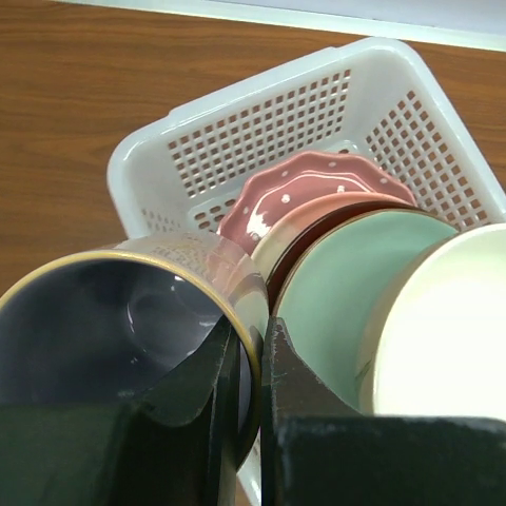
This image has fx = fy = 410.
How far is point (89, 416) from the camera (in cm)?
3.3
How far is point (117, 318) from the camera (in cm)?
16.8
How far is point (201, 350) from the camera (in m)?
0.10
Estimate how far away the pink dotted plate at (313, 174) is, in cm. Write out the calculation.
Real size ≈ 14.5 cm
Opposite edges: (224, 218), (384, 170)
Apparent size = sqrt((384 - 224)^2 + (218 - 170)^2) = 167 px
Depth = focal length * real size / apparent size = 410 * 14.5 / 167 = 35.6 cm
